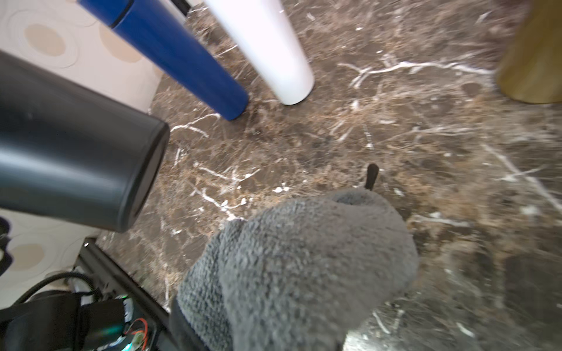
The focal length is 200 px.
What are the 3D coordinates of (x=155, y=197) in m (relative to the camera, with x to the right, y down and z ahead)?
(-0.269, 0.046, 0.426)

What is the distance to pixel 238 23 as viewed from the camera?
19.7 centimetres

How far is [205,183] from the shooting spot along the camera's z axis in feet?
1.180

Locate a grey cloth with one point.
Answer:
(303,257)

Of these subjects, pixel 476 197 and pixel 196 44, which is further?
pixel 196 44

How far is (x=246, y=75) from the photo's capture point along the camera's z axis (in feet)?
1.286

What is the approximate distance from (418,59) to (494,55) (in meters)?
0.066

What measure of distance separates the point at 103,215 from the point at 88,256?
586mm

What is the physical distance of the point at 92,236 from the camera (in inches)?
21.03

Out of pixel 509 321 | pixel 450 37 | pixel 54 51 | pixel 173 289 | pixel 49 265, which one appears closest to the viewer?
pixel 509 321

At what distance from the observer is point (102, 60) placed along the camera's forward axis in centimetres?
52.1

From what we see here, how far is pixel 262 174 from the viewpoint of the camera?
0.984 ft

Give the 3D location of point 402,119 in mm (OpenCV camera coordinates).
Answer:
(141, -58, 225)

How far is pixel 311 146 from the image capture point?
0.273 metres

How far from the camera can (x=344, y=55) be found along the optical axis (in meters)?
0.290

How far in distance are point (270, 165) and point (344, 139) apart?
0.111 metres

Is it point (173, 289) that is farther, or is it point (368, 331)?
point (173, 289)

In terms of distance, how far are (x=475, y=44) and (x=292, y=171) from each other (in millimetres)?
240
